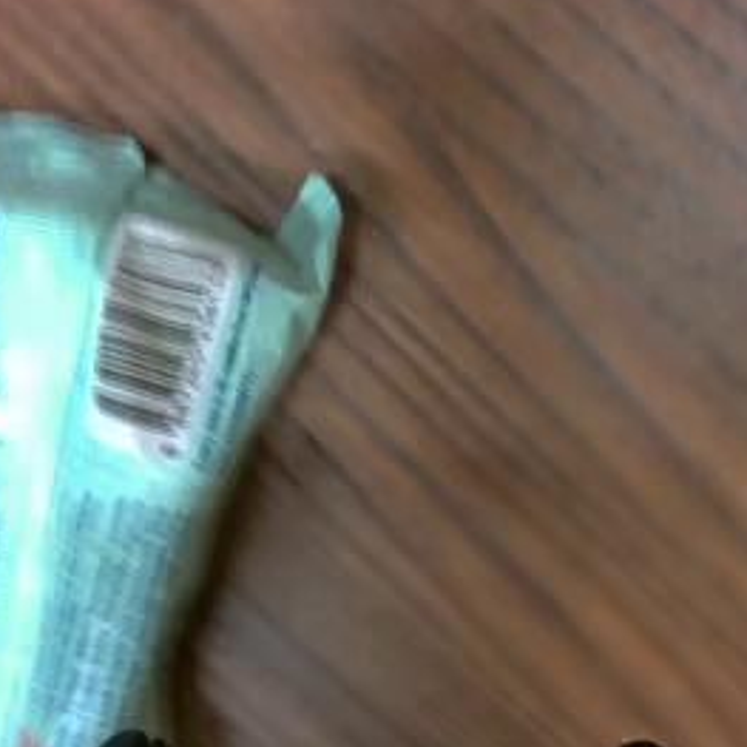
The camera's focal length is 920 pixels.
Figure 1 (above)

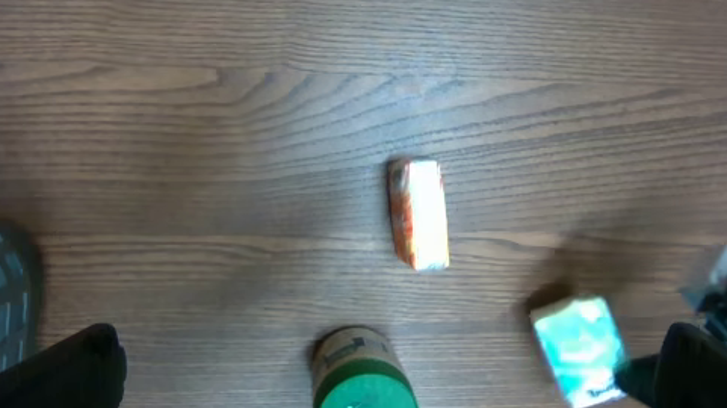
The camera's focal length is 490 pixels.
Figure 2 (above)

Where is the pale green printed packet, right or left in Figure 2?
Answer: right
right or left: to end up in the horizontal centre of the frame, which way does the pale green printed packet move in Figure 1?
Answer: right
